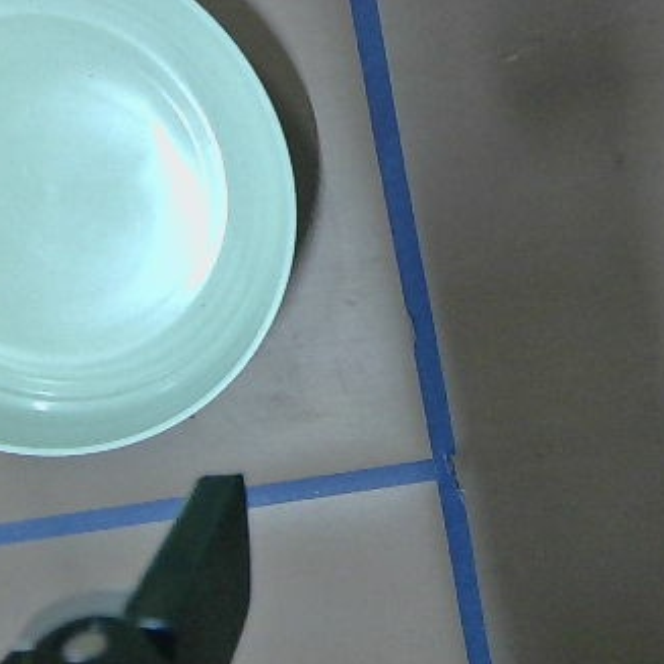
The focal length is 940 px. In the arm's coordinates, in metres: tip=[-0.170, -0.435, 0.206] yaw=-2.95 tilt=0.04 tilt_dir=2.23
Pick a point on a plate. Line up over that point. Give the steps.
Plate: at (41, 212)
Where the gripper would land: (463, 262)
Offset right in the image ≈ -0.163 m
Offset up in the image ≈ 0.023 m
Image right, in the arm's axes = (cos(yaw), sin(yaw)) = (cos(-2.95), sin(-2.95)) = (-0.982, -0.190)
Image up, in the arm's axes = (-sin(yaw), cos(yaw)) = (0.190, -0.982)
Move = offset right · image right + offset up · image up = -0.163 · (-0.982, -0.190) + 0.023 · (0.190, -0.982) = (0.164, 0.008) m
Goal = tip + move = (-0.170, -0.435) + (0.164, 0.008) = (-0.006, -0.427) m
Length of the move = √(0.164² + 0.008²) = 0.164 m
Lined up to begin with (within 0.02 m)? 0.164 ≥ 0.02, so no
